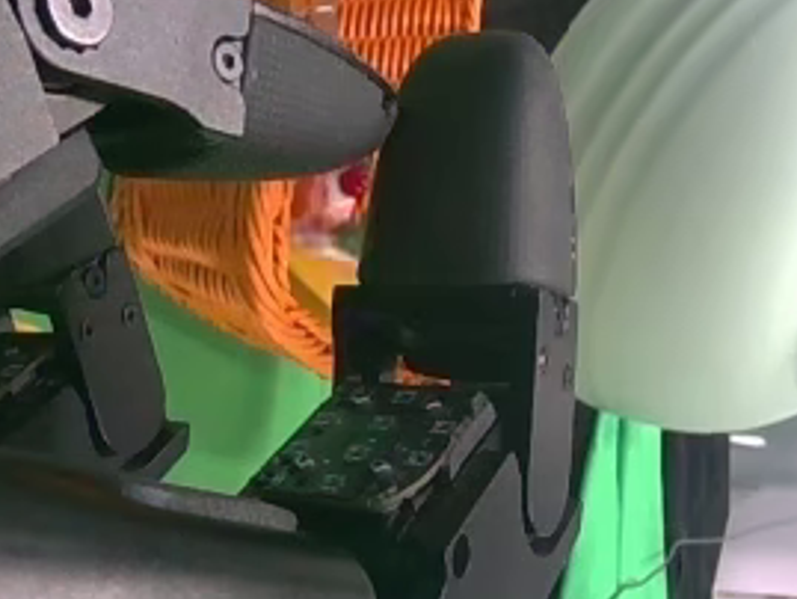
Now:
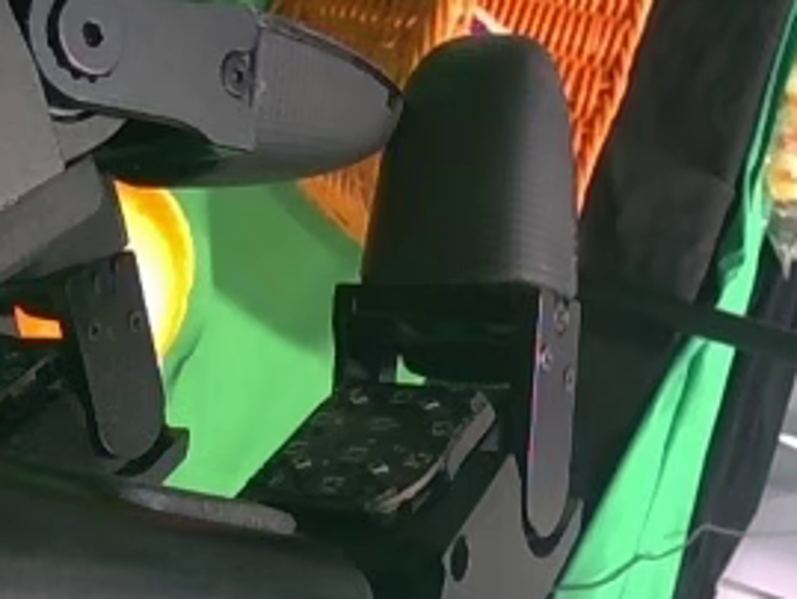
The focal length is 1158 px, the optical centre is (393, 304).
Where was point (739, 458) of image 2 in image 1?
[695, 468]
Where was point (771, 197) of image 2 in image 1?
hidden
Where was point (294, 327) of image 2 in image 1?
[219, 445]
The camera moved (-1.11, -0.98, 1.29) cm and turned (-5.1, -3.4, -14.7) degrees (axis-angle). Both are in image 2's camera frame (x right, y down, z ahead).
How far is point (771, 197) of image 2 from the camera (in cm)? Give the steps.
Match in image 1: hidden, so can't triangulate
Depth by eye ≈ 101.5 cm
